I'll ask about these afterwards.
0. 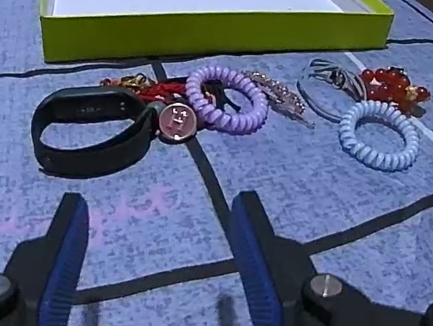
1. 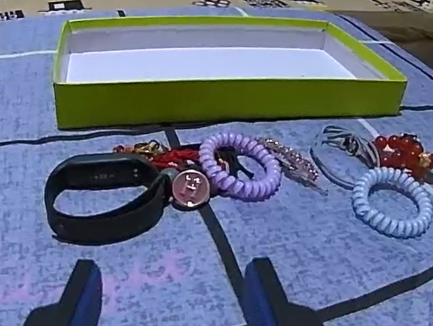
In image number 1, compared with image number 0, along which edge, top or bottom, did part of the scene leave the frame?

bottom

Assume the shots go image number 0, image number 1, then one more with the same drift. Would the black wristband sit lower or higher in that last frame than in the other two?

lower

